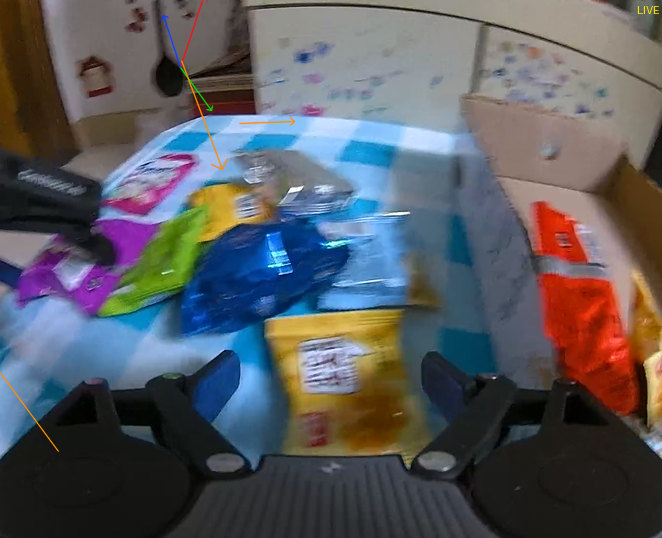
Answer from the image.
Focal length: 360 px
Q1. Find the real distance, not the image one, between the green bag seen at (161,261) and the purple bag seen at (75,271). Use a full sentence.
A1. The distance separating the green bag seen at (161,261) and the purple bag seen at (75,271) is roughly 6.0 cm.

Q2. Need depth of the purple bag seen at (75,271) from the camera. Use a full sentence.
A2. Seen from the camera, the purple bag seen at (75,271) lies at a depth of 18.2 cm.

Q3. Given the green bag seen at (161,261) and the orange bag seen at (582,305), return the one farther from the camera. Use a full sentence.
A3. Of the two, the green bag seen at (161,261) and the orange bag seen at (582,305), the farther is the green bag.

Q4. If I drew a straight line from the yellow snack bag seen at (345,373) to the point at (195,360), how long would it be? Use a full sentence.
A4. Measured in 3D, the distance from the yellow snack bag seen at (345,373) to the point at (195,360) is 9.3 cm.

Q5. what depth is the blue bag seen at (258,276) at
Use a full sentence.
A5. In this image, the depth of the blue bag seen at (258,276) is roughly 17.5 cm.

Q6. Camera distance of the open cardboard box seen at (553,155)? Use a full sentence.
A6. By my estimate, the open cardboard box seen at (553,155) is 28.3 cm from the camera.

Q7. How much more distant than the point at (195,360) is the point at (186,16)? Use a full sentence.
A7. Relative to the point at (195,360), the point at (186,16) is further back by 56.4 cm.

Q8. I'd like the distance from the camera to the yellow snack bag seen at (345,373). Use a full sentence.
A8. In camera coordinates, the yellow snack bag seen at (345,373) has a depth of 13.8 cm.

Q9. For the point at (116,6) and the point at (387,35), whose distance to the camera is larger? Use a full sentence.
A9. Between the point at (116,6) and the point at (387,35), the object deeper in the scene is the point at (116,6).

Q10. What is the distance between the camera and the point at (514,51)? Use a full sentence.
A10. The range from the camera to the point at (514,51) is 30.5 cm.

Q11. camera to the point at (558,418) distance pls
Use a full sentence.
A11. The camera's distance to the point at (558,418) comes out to 6.4 cm.

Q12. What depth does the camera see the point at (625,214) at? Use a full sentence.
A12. From where the picture was taken, the point at (625,214) is about 26.8 cm away.

